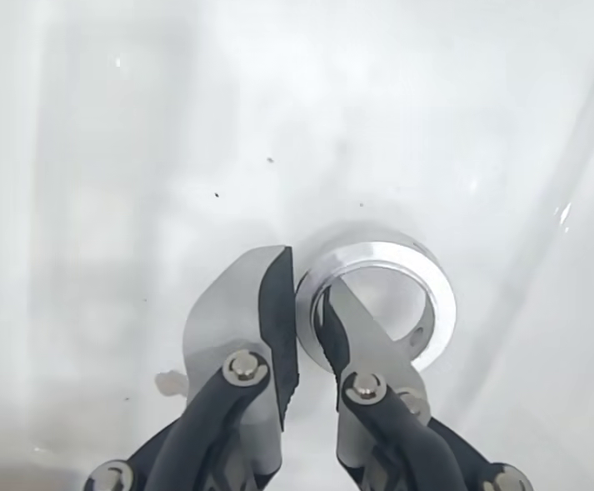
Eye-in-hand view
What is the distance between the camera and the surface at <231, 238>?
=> 13.8 cm
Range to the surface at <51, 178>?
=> 12.4 cm
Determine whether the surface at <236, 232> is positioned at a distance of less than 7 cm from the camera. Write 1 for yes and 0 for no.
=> 0
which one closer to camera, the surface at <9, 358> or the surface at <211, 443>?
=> the surface at <211, 443>
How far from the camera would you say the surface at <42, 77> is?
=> 11.7 cm
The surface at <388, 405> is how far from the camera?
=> 8.2 cm
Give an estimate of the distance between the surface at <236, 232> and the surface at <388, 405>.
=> 7.9 cm
